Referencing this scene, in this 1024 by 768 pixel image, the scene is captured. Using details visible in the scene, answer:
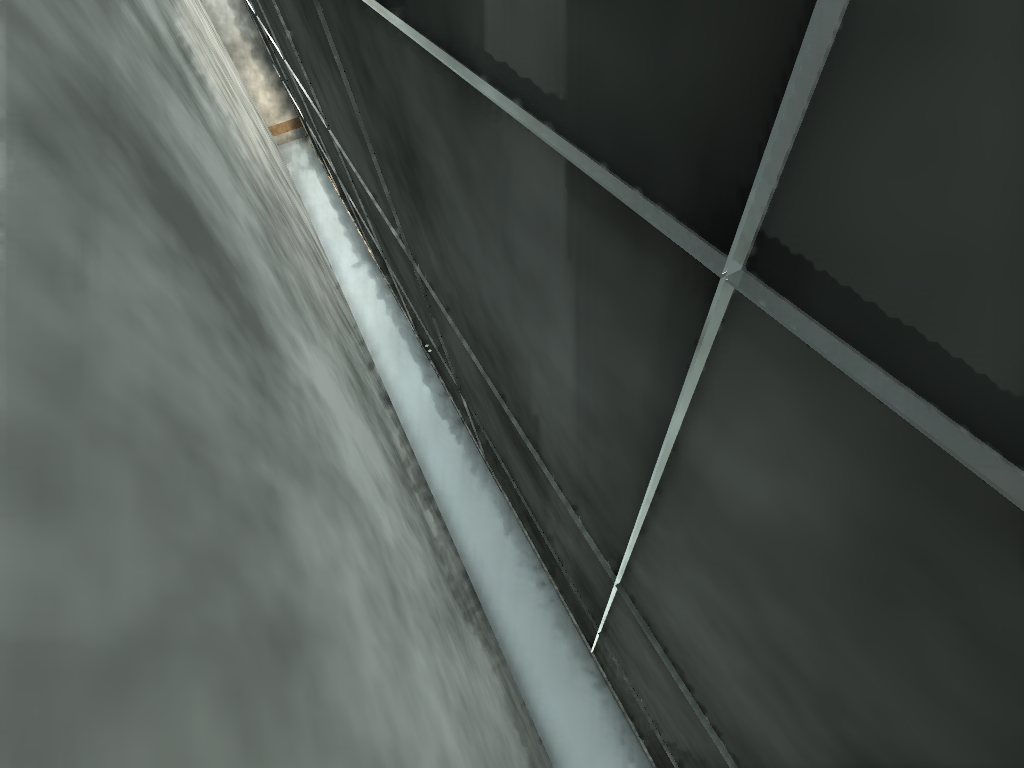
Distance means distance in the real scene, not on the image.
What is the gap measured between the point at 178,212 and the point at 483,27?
0.23 metres

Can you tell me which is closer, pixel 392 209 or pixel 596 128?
pixel 596 128

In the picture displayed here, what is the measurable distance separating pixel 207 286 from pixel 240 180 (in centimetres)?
39.2

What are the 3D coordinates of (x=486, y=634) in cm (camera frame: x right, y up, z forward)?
(-4.2, -41.1, 73.3)

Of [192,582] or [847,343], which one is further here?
[192,582]

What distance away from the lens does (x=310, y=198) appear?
1852mm

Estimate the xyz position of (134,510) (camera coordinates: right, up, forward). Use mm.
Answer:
(-99, -33, 118)

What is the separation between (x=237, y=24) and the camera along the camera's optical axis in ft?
5.93

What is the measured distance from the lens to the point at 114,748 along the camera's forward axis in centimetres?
8.4

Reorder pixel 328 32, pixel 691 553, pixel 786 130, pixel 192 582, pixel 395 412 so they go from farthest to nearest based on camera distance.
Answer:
pixel 395 412 → pixel 328 32 → pixel 691 553 → pixel 192 582 → pixel 786 130

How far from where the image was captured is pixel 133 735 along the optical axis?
0.09 m

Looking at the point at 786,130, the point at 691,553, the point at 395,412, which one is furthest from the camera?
the point at 395,412

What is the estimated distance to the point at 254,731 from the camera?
12.1cm

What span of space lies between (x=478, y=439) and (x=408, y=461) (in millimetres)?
174

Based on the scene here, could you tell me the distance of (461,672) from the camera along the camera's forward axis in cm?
40.8

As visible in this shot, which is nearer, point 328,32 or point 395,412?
point 328,32

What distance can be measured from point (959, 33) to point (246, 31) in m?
2.54

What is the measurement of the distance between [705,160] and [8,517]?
5.93 inches

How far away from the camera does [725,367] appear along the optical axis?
110 mm

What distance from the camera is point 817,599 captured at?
0.12 metres

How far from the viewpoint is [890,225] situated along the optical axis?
63 mm

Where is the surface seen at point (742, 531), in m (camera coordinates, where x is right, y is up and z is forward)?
(0.071, -0.046, 0.138)
